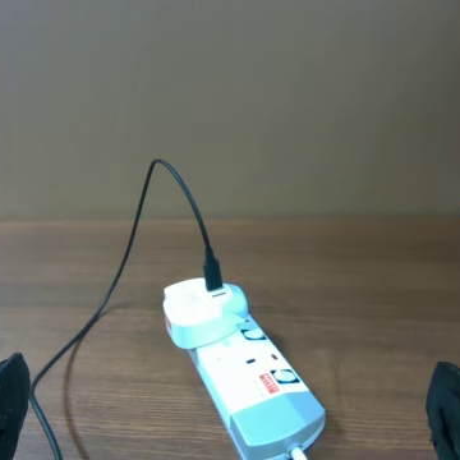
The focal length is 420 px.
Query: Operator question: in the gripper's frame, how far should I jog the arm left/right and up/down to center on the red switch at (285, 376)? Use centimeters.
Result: 4.2 right, 16.2 down
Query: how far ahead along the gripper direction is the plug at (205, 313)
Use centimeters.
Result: 20.8
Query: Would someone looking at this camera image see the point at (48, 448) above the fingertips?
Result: nope
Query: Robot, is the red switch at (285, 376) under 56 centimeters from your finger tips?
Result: yep
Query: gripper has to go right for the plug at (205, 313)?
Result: nope
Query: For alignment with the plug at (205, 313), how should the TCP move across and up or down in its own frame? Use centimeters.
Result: 2.1 left, 13.3 down
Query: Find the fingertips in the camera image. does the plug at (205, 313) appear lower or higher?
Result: higher
